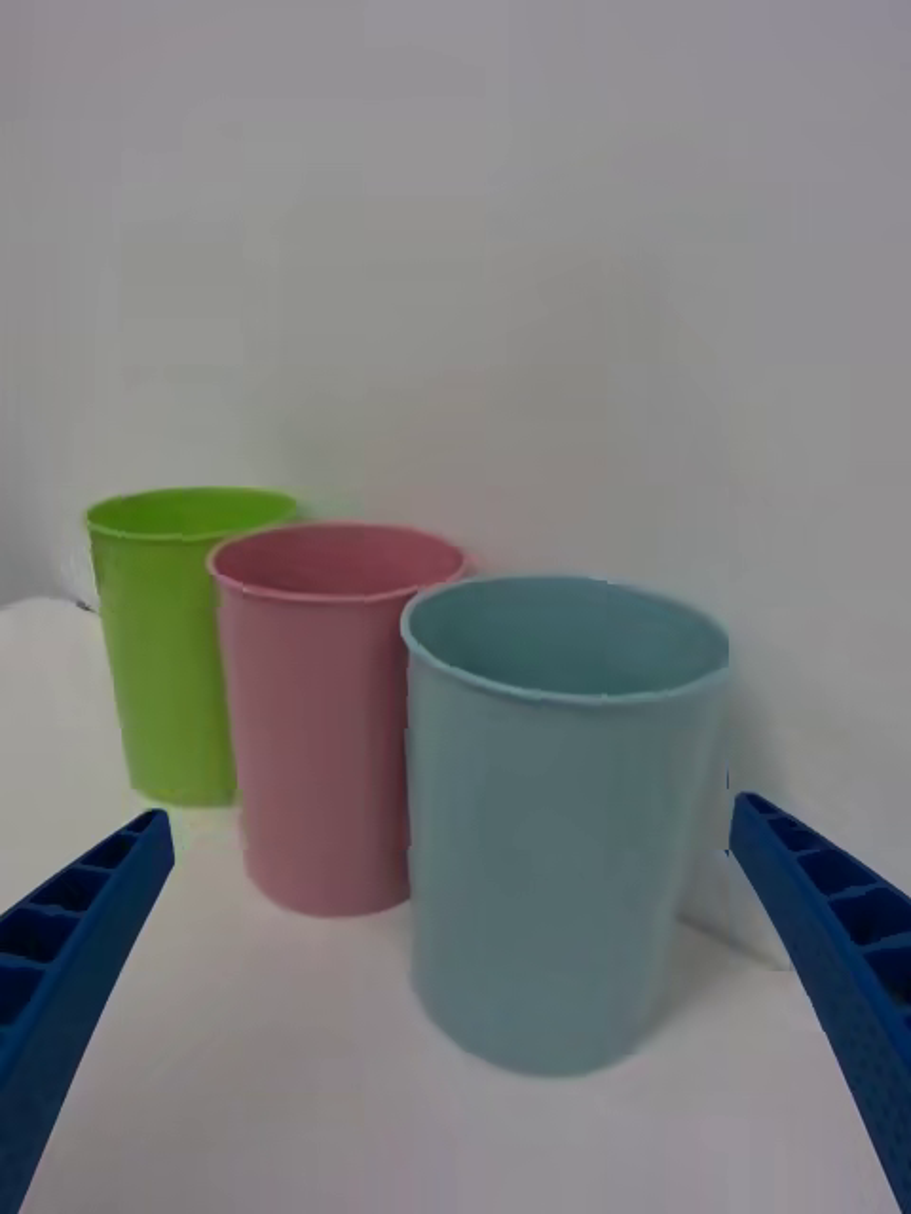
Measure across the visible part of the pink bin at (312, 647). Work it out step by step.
Real span ≈ 26.4 cm
Opposite edges: (333, 524), (379, 908)
Apparent span = √((379 - 333)² + (908 - 524)²) = 387 px
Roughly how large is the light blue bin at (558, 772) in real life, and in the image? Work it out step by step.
Real span ≈ 26.6 cm
Opposite edges: (565, 577), (565, 1072)
Apparent span = 1072 - 577 = 495 px
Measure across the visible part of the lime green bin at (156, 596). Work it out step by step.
Real span ≈ 26.2 cm
Opposite edges: (192, 488), (192, 805)
Apparent span = 805 - 488 = 317 px
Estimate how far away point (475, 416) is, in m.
0.49
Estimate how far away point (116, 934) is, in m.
0.11
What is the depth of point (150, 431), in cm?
73.4
